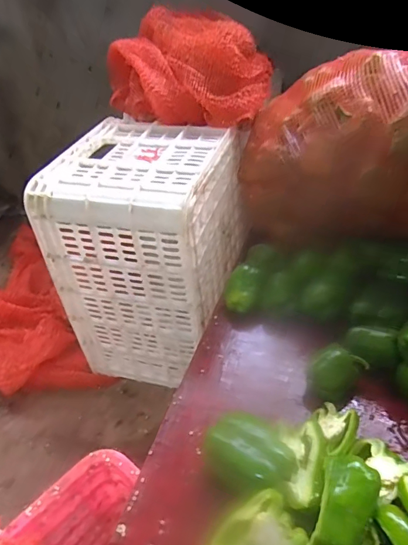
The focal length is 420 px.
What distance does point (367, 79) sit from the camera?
61.1 centimetres

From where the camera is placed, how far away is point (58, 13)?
49.49 inches

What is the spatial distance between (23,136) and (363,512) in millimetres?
1560

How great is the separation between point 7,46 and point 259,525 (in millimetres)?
1497

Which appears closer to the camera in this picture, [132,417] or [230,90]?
[230,90]

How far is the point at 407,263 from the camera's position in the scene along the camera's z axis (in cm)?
71.8

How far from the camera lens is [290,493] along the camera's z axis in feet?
1.526

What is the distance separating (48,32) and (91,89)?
0.195 meters

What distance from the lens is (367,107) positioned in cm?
59.1

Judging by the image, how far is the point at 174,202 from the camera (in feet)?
2.187

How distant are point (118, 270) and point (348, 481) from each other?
493 mm

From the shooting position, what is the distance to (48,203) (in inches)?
27.81

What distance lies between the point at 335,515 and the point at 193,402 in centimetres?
25.2

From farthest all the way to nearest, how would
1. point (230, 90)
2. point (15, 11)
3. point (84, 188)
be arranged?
1. point (15, 11)
2. point (230, 90)
3. point (84, 188)

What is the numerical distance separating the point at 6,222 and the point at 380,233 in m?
1.475

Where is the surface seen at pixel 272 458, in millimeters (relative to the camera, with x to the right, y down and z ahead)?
(79, 212, 484)

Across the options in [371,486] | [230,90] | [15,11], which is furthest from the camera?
[15,11]

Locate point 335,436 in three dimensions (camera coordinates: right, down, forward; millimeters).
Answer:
(162, 201, 521)

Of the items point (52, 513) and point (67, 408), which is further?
point (67, 408)

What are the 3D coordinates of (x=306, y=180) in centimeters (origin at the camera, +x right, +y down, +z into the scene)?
(17.2, -15.5, 70.8)

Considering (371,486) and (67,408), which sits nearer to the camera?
(371,486)

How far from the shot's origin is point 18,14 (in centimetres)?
126.6

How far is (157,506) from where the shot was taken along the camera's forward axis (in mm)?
517
